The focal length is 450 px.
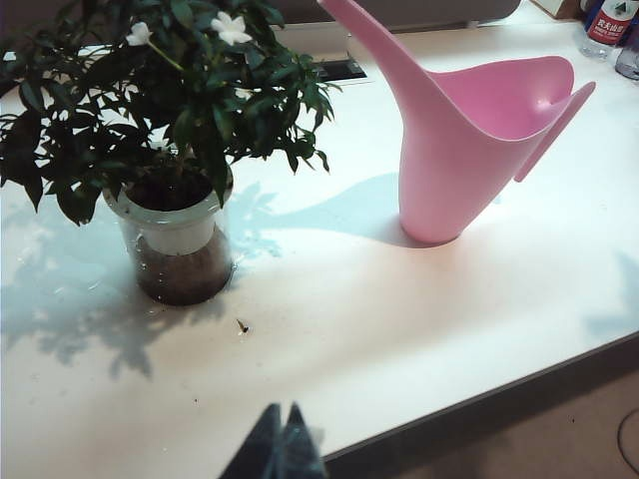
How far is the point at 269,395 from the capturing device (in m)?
0.432

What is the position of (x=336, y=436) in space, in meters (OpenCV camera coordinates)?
(0.008, 0.179, 0.416)

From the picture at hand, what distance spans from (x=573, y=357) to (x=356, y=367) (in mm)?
244

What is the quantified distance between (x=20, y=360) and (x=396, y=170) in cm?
50.7

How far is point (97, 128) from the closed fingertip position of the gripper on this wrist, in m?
0.295

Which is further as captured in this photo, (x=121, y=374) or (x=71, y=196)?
(x=121, y=374)

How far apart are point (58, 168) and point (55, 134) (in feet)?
0.079

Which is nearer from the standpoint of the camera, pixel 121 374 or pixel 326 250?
pixel 121 374

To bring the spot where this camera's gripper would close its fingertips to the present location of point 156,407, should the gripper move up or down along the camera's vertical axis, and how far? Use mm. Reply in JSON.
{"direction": "down", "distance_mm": 113}

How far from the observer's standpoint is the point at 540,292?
554 millimetres

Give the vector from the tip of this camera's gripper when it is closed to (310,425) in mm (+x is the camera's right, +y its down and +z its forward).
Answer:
(-7, 133, 324)

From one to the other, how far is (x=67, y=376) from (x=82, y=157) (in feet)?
0.745

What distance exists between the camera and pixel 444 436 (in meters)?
1.085

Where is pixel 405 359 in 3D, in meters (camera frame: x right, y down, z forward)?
(0.081, 0.124, 0.474)

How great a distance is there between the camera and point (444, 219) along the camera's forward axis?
20.73 inches

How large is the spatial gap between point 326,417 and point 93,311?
0.259m

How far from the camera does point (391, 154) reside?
27.20 inches

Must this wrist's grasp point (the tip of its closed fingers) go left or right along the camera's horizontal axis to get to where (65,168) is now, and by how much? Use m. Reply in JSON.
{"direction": "left", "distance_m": 0.168}

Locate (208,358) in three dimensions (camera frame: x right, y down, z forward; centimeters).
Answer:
(-11.8, 11.6, 44.7)

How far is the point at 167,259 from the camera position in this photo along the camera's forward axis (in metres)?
0.436

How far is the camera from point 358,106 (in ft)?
2.500

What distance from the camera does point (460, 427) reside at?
110.5 centimetres

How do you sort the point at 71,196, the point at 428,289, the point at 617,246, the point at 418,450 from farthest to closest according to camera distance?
the point at 418,450
the point at 617,246
the point at 428,289
the point at 71,196

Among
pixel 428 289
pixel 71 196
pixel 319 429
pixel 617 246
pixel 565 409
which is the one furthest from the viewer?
pixel 565 409

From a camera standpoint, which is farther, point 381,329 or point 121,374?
point 381,329

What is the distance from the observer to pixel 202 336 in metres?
0.462

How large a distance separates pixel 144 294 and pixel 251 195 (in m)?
0.189
